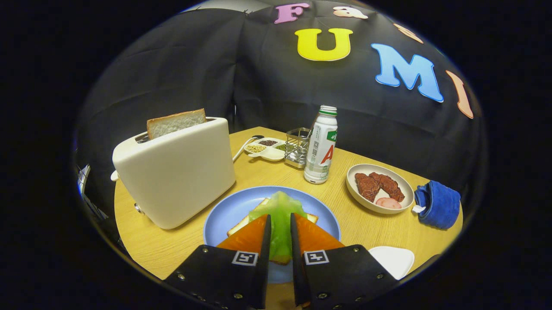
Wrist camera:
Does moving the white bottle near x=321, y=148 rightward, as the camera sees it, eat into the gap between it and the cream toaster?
no
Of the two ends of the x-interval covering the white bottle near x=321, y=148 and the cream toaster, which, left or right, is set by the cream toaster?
left
